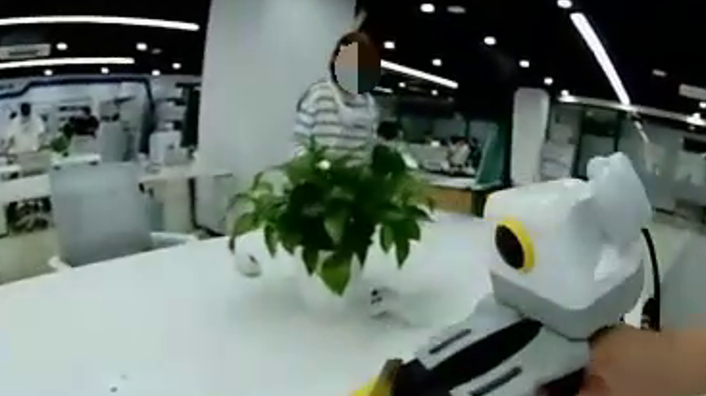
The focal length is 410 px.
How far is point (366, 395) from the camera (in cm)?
19.5
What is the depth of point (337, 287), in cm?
72.5
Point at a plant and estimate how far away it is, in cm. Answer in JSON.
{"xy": [324, 210], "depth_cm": 67.1}
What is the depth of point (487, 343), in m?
0.199
